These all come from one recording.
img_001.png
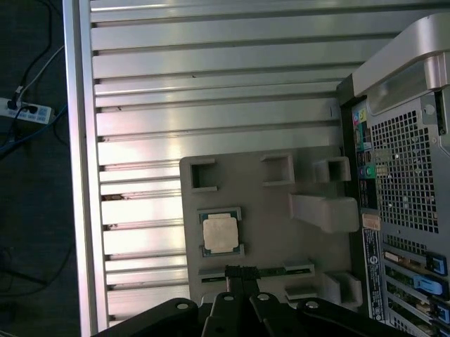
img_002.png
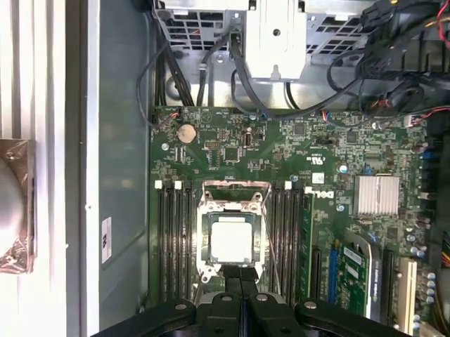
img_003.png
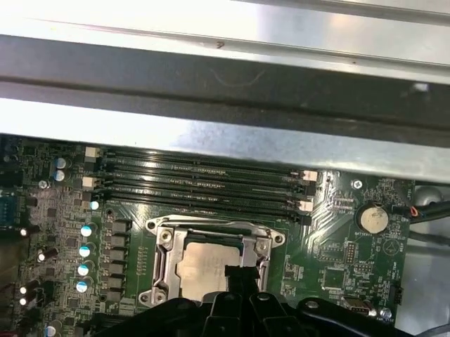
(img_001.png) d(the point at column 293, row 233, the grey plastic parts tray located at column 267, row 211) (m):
0.04
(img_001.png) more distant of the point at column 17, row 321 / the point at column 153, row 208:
point at column 17, row 321
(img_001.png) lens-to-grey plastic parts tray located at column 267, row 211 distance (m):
0.36
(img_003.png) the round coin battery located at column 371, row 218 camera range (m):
0.20
